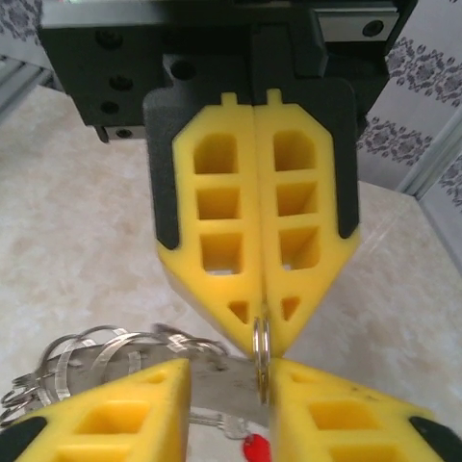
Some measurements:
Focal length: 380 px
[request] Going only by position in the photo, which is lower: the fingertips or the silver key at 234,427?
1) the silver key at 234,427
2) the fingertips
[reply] 1
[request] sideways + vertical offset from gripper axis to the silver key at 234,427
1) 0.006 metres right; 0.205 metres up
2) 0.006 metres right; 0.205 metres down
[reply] 2
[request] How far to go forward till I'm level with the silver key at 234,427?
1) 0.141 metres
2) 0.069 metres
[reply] 1
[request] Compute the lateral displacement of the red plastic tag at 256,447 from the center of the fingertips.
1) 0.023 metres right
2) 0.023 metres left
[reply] 1
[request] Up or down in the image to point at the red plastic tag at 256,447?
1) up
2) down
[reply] 2
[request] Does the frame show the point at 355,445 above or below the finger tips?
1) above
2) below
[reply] 2
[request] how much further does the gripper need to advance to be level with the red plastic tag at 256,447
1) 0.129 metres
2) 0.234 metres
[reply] 1
